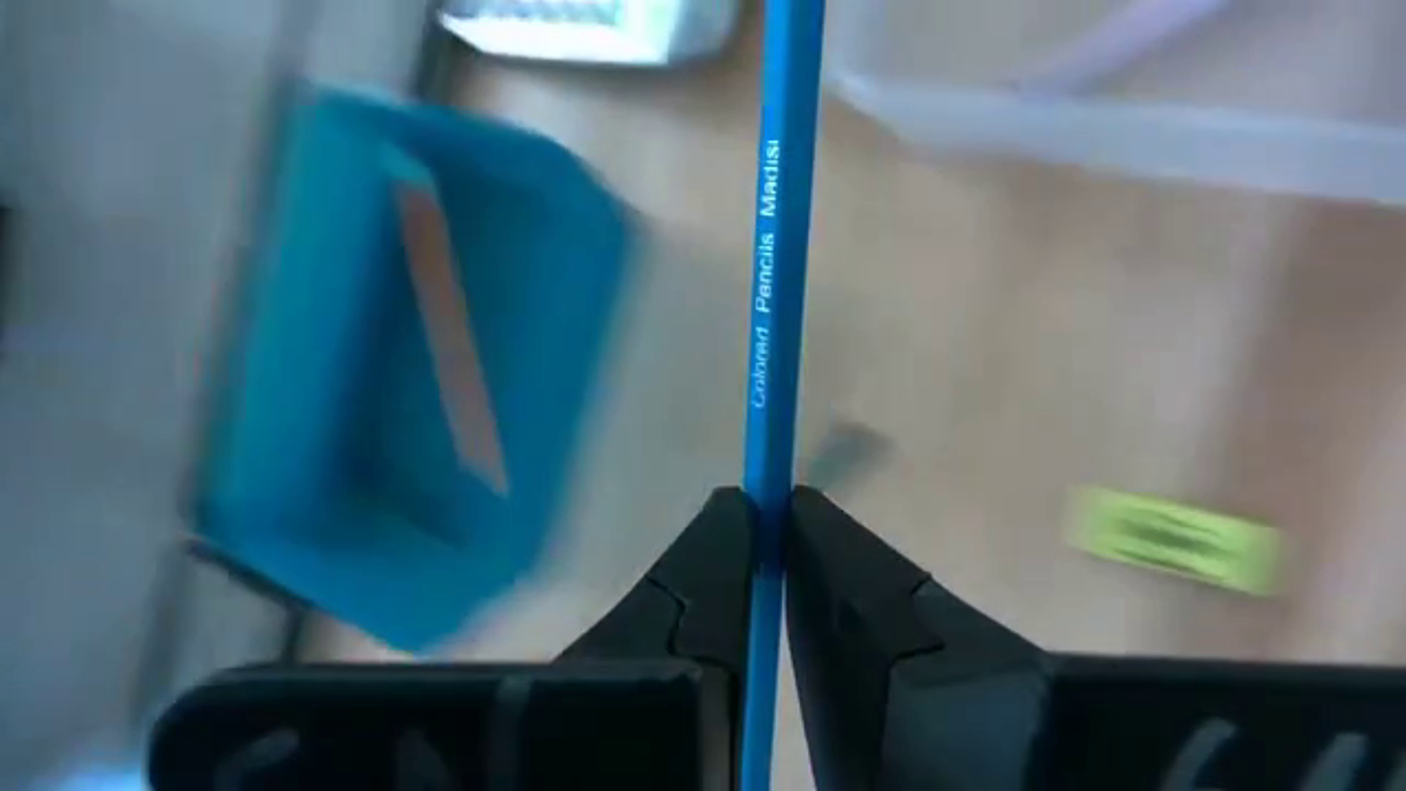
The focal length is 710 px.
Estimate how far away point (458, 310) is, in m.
0.316
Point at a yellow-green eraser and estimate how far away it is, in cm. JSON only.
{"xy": [1174, 541], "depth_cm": 21.8}
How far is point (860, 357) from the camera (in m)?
0.254
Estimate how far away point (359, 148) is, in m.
0.302
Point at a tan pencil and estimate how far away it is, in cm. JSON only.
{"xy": [447, 361], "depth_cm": 32.0}
